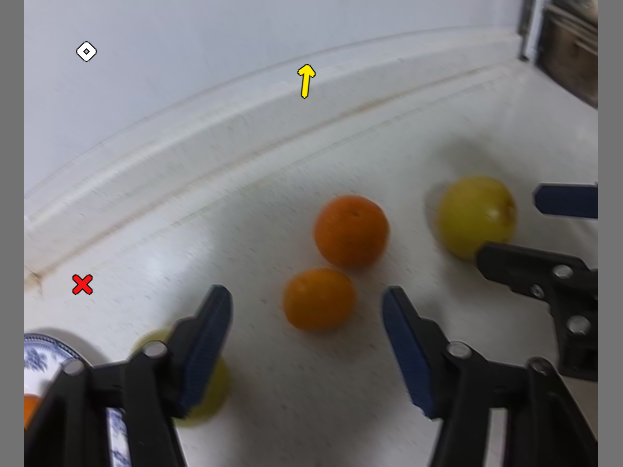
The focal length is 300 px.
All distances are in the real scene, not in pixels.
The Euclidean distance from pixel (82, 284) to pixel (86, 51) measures 161 mm.
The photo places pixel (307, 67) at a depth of 216 mm.
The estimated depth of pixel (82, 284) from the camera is 173 mm.
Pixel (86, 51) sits 117 mm from the camera.
